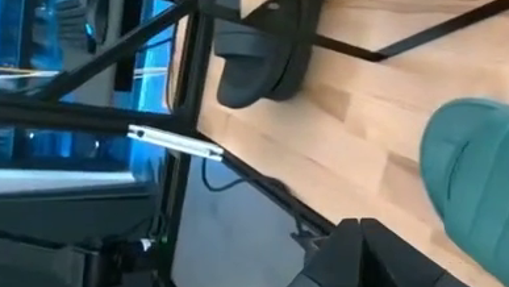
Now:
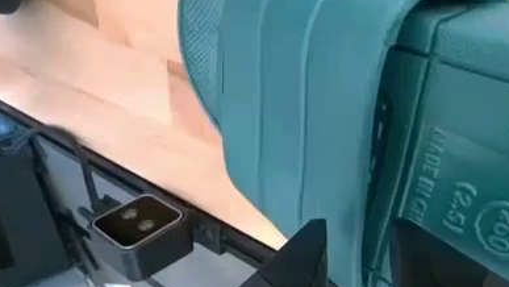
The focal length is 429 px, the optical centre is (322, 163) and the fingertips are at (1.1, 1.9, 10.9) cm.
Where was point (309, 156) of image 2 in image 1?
out of view
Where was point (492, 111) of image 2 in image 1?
out of view
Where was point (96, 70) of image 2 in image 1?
[329, 148]
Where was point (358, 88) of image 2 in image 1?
out of view
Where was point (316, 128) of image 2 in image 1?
out of view
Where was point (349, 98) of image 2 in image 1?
out of view
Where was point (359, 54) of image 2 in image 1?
out of view
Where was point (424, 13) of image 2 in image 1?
out of view
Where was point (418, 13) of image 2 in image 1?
out of view
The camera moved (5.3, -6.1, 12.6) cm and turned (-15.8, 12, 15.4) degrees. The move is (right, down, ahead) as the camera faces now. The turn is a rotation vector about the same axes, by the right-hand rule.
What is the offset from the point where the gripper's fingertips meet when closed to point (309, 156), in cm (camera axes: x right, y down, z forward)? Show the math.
Match in image 1: out of view, so can't triangulate
Depth by eye ≈ 12.1 cm
Right of the camera = (x − centre x) × depth ÷ focal length = (309 − 322) × 12.1 ÷ 429 = -0.4 cm
Down from the camera = (y − centre y) × depth ÷ focal length = (156 − 163) × 12.1 ÷ 429 = -0.2 cm
Offset = (right, down, depth) − fingertips = (-0.4, -0.2, 12.1) − (1.1, 1.9, 10.9) = (-1.5, -2.1, 1.2) cm
Would closing now pinch that exact spot? no
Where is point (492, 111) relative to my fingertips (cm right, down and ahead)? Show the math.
Match in image 1: out of view, so can't triangulate
Depth by eye ≈ 9.2 cm
Right of the camera = (x − centre x) × depth ÷ focal length = (492 − 322) × 9.2 ÷ 429 = 3.6 cm
Down from the camera = (y − centre y) × depth ÷ focal length = (111 − 163) × 9.2 ÷ 429 = -1.1 cm
Offset = (right, down, depth) − fingertips = (3.6, -1.1, 9.2) − (1.1, 1.9, 10.9) = (2.5, -3.0, -1.7) cm
Would closing now pinch that exact spot? no
